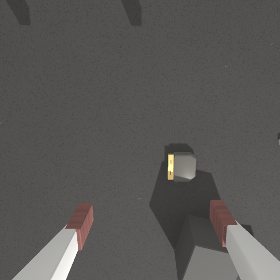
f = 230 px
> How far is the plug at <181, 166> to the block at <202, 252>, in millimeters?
88 mm
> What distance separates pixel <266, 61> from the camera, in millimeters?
230 mm
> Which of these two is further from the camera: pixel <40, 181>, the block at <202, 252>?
Pixel <40, 181>
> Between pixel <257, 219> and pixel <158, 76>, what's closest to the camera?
Pixel <158, 76>
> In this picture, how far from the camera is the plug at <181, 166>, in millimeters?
254 mm
